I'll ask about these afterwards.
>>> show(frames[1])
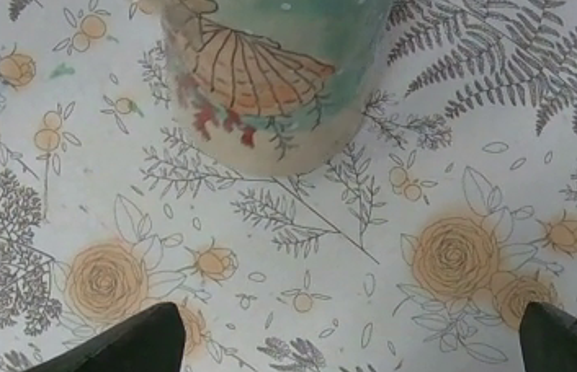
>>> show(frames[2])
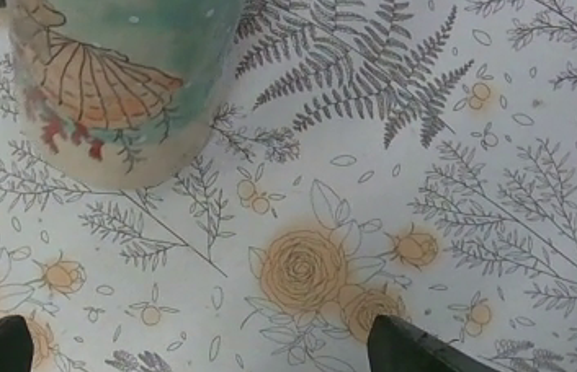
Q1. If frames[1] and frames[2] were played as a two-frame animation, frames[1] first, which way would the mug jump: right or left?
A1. left

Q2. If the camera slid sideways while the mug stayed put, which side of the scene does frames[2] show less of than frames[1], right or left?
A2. left

